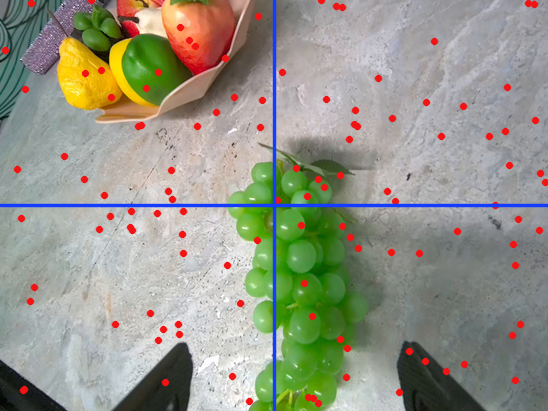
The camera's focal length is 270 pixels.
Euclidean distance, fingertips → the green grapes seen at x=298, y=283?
2.4 inches

